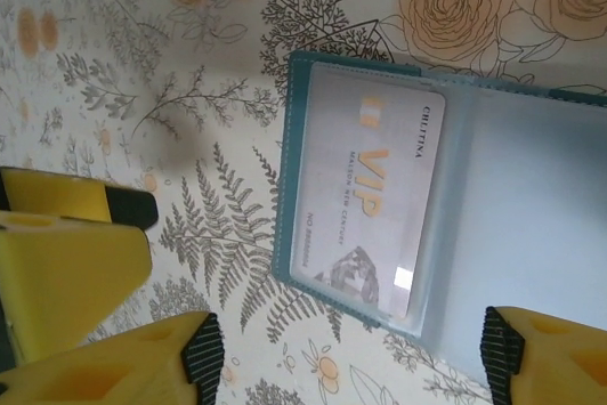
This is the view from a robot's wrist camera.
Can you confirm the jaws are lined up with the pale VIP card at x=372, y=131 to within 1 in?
Yes.
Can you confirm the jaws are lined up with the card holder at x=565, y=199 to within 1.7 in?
No.
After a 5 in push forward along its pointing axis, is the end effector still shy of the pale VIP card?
No.
